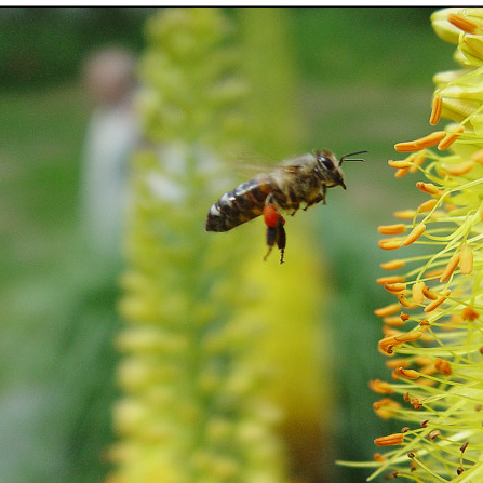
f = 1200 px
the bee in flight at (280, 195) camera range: 0.12 meters.
